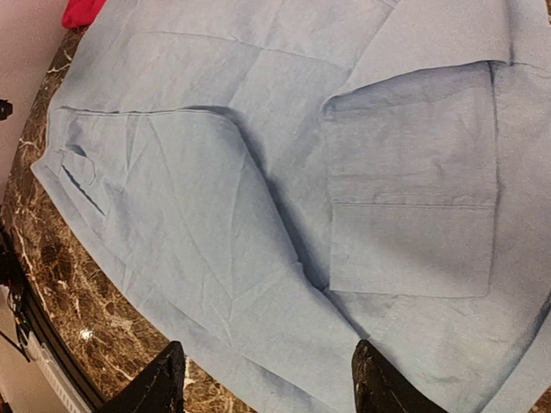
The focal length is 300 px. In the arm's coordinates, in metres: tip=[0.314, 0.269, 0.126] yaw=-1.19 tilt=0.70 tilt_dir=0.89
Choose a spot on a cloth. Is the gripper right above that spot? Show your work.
Cloth: at (301, 178)
Going straight down, the gripper lands at: (326, 306)
Error right in the picture ≈ -0.019 m
Error up in the picture ≈ 0.088 m
Picture right, in the arm's axes = (cos(yaw), sin(yaw)) = (cos(-1.19), sin(-1.19)) = (0.372, -0.928)
Picture up, in the arm's axes = (-sin(yaw), cos(yaw)) = (0.928, 0.372)
Move = error right * picture right + error up * picture up = -0.019 * (0.372, -0.928) + 0.088 * (0.928, 0.372) = (0.075, 0.050) m
Target = tip + move = (0.314, 0.269) + (0.075, 0.050) = (0.389, 0.319) m
Length of the move = sqrt(0.075^2 + 0.050^2) = 0.090 m
Lined up (within 0.02 m)? 0.090 >= 0.02, so no
